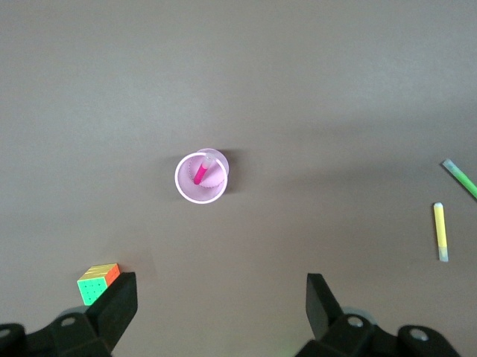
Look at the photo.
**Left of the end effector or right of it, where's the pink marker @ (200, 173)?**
left

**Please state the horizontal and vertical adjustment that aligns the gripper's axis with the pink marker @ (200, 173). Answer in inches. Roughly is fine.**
2 left and 2 up

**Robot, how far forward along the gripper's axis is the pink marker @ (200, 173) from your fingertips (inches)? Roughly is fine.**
14

